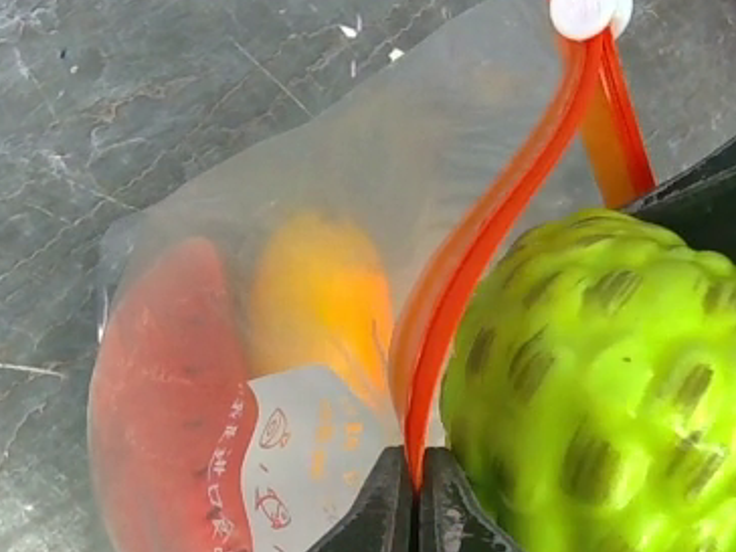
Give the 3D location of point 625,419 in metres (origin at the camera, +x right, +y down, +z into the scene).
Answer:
(0.039, 0.021, 0.114)

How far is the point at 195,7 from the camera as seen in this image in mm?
366

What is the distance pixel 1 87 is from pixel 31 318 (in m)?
0.095

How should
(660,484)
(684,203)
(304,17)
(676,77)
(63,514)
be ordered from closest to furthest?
1. (660,484)
2. (684,203)
3. (63,514)
4. (304,17)
5. (676,77)

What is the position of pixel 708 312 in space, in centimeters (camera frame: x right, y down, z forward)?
(5.4, 0.6, 12.0)

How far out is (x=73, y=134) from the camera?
1.139ft

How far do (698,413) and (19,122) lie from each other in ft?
1.018

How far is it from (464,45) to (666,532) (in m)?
0.322

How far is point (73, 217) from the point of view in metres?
0.344

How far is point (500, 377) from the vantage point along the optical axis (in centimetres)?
13.0

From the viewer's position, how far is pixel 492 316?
0.138 m

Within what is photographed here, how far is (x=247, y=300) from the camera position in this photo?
33.1 centimetres

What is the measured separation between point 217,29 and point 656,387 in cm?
30.1

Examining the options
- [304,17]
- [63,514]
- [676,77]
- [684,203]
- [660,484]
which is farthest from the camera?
[676,77]

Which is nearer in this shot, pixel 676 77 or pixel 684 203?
pixel 684 203

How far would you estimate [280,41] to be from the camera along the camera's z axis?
0.374 metres

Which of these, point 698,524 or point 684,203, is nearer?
point 698,524

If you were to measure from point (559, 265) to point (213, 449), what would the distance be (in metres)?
0.214

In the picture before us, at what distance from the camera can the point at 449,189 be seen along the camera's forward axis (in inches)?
14.77

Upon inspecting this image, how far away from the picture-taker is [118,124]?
13.87 inches

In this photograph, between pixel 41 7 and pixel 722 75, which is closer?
pixel 41 7

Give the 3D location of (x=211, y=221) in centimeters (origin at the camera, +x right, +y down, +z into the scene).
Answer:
(-6.7, -2.3, 35.3)

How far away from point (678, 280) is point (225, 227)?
0.834 feet
